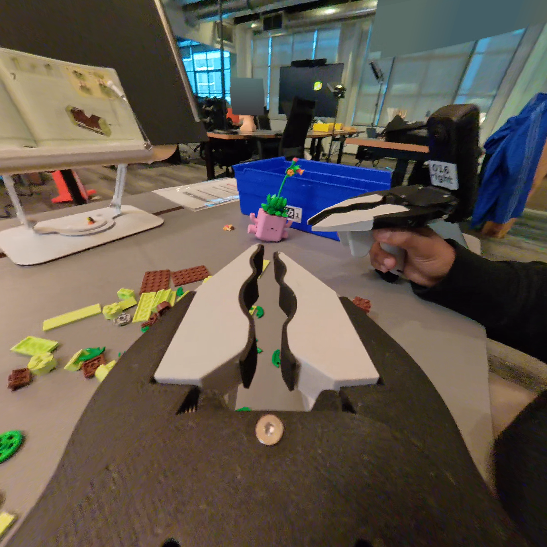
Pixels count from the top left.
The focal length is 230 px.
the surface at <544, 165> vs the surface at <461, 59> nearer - The surface at <544, 165>.
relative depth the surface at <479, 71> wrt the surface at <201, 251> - 428 cm.
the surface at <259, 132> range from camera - 254 cm.
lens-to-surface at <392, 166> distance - 472 cm.
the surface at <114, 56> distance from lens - 34 cm.
